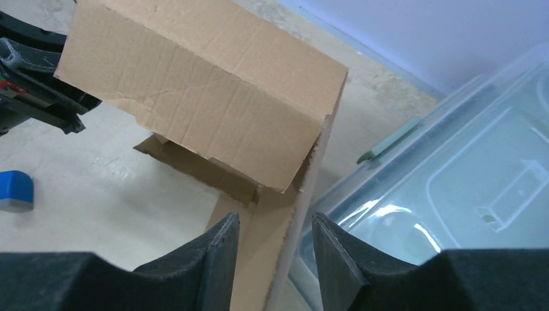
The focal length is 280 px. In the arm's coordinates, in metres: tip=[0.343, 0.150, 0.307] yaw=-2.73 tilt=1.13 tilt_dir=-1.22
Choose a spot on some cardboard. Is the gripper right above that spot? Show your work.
Cardboard: pixel (220, 82)
Going straight down, the gripper lands at: (252, 236)
Gap right in the image ≈ -0.036 m
Gap up in the image ≈ 0.081 m
Image right, in the arm's axes = (cos(yaw), sin(yaw)) = (cos(-2.73), sin(-2.73)) = (-0.916, -0.400)
Image up, in the arm's axes = (-sin(yaw), cos(yaw)) = (0.400, -0.916)
Move = gap right × image right + gap up × image up = -0.036 × (-0.916, -0.400) + 0.081 × (0.400, -0.916) = (0.065, -0.060) m
Goal = tip + move = (0.343, 0.150) + (0.065, -0.060) = (0.408, 0.090) m
Length of the move = √(0.065² + (-0.060)²) = 0.088 m
Lined up (within 0.02 m)? 0.088 ≥ 0.02, so no
